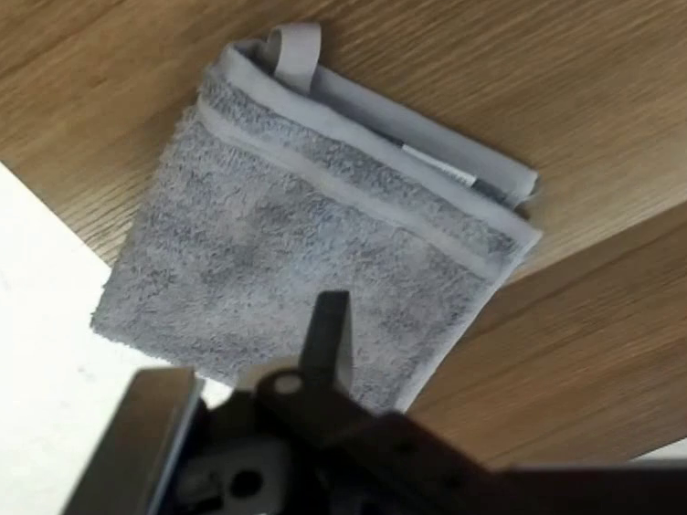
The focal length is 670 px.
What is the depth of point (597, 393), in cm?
39.5
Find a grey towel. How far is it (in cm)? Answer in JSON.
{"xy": [322, 193], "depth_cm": 29.2}
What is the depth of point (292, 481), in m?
0.115
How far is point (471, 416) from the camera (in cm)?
40.3
